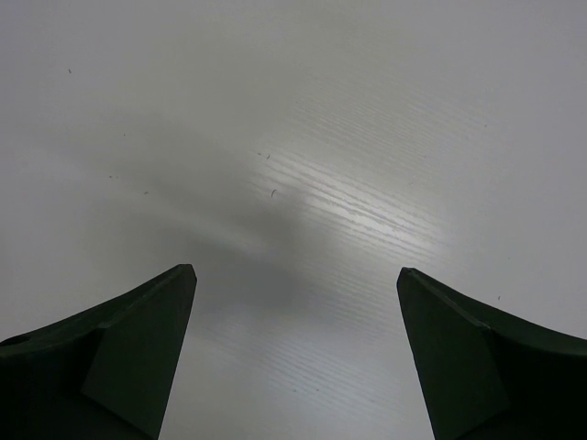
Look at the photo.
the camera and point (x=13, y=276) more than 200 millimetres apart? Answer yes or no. yes
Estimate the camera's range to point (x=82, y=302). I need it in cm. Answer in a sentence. In this image, the depth of point (x=82, y=302) is roughly 26.2 centimetres.
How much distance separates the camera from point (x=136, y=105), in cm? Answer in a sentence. In this image, the depth of point (x=136, y=105) is roughly 25.5 centimetres.
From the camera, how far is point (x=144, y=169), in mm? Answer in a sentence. Point (x=144, y=169) appears at a camera distance of 258 millimetres.
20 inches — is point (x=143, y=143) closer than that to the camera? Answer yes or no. yes
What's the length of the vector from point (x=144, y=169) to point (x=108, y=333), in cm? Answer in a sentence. The real-world distance between point (x=144, y=169) and point (x=108, y=333) is approximately 19.9 centimetres.
